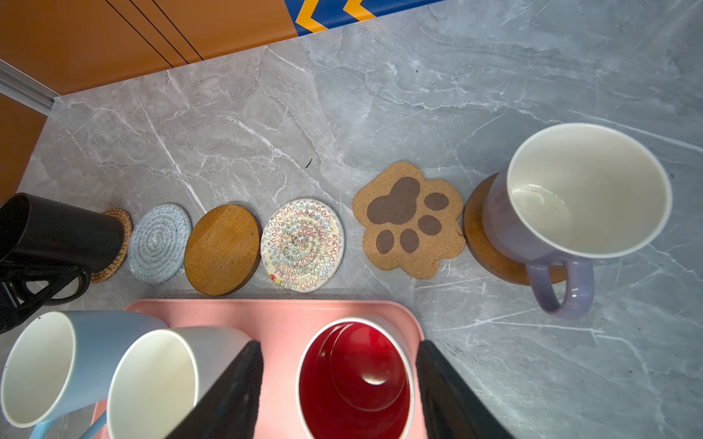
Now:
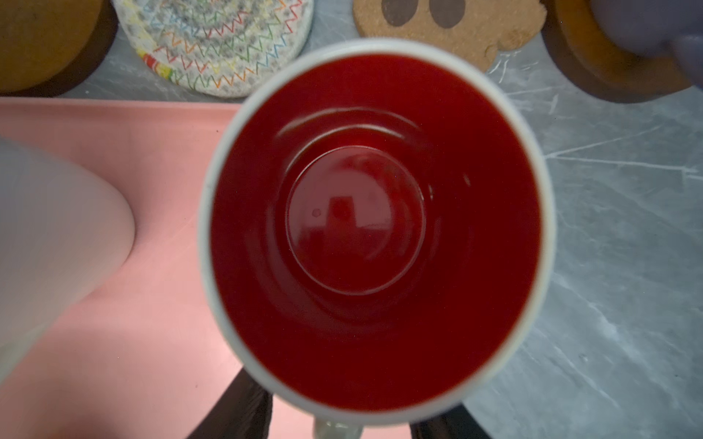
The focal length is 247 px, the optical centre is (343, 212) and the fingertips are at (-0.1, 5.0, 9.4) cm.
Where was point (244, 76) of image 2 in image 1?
[312, 282]
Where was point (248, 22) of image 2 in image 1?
[315, 256]
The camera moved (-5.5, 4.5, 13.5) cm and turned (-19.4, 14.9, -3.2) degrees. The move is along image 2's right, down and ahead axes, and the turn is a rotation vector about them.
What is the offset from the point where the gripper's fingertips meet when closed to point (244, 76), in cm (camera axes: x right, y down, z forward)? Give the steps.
Same point in image 1: (312, 282)
Lens distortion: small, but non-square pixels can throw off triangulation
Depth ≈ 13.2 cm
Right of the camera ≈ -5.3 cm
Down from the camera ≈ -6.8 cm
Offset = (right, down, depth) - fingertips = (-5.3, -6.8, 13.2) - (-0.1, 5.0, 9.4) = (-5.2, -11.8, 3.8) cm
Would the fingertips close on that exact spot? no
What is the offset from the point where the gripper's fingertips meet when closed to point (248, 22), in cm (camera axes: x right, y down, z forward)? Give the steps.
Same point in image 1: (315, 256)
Lens distortion: small, but non-square pixels can throw off triangulation
Depth ≈ 13.2 cm
Right of the camera ≈ -5.0 cm
Down from the camera ≈ -9.5 cm
Offset = (right, down, depth) - fingertips = (-5.0, -9.5, 13.2) - (-0.1, 5.0, 9.4) = (-4.9, -14.5, 3.8) cm
Would the fingertips close on that exact spot? no
